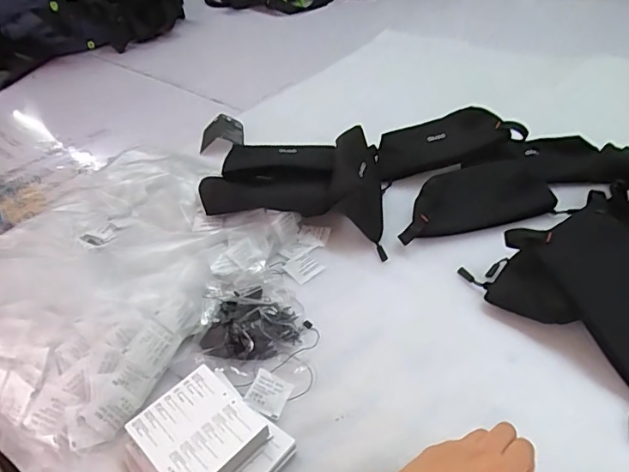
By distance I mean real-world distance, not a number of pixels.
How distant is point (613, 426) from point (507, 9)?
1.297m

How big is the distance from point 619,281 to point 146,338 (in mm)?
486

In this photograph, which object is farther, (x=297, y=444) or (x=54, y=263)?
(x=54, y=263)

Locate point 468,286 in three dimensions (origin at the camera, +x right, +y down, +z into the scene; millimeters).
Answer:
(182, 59, 586)

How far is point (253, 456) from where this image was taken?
17.47 inches

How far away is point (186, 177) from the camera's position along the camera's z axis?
74.9 centimetres

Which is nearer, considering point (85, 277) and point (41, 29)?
point (85, 277)

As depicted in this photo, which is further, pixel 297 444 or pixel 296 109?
pixel 296 109

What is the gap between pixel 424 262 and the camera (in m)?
0.633

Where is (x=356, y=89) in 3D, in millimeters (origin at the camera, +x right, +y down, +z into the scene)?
(95, -332, 1130)

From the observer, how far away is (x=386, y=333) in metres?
0.545

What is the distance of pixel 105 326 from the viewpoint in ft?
1.690

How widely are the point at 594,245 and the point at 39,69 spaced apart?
157.9 cm

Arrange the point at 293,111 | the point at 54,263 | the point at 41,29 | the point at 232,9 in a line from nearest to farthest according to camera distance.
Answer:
the point at 54,263, the point at 293,111, the point at 41,29, the point at 232,9

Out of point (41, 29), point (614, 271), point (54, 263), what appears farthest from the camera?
point (41, 29)

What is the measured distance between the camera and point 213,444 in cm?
43.8

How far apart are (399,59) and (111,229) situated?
0.785 metres

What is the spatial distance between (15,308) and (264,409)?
0.299 m

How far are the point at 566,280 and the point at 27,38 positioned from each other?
60.28 inches

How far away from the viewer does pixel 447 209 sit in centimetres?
67.7

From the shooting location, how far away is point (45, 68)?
1.528 metres

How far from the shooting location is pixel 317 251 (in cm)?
66.4

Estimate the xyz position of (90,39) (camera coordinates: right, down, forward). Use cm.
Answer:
(-70.3, -61.8, 156.5)
